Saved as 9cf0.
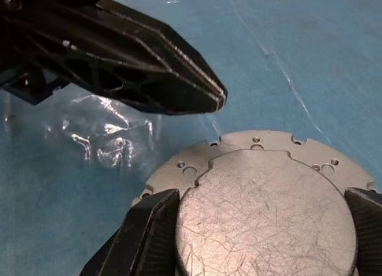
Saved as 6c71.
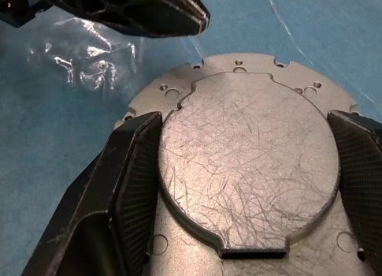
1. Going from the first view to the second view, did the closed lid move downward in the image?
no
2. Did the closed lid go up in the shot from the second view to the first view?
no
